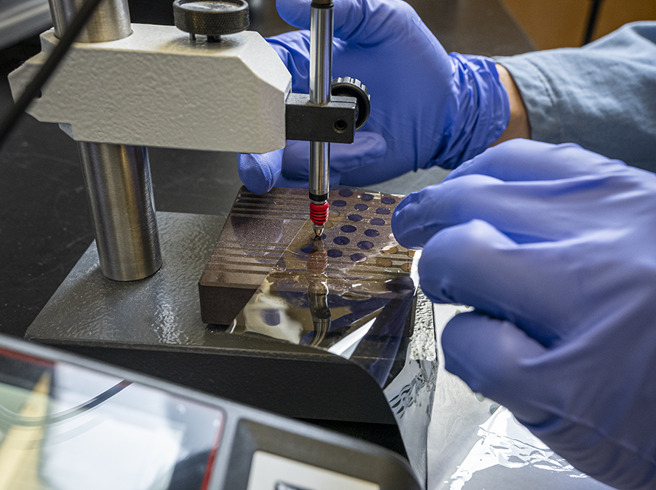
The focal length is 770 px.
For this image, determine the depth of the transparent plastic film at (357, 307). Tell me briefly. Measured from the camera, the transparent plastic film at (357, 307) is 30.3 cm away.
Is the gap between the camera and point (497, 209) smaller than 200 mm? no
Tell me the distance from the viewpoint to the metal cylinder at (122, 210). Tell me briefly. The range from the camera to the metal cylinder at (122, 210) is 32.0 cm.
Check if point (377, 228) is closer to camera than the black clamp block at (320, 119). no
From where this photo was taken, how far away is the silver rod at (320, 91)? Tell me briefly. The distance between the lens and the silver rod at (320, 91) is 27.8 cm.
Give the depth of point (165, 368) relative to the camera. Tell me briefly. From where the picture was taken, point (165, 368) is about 32.1 cm away.
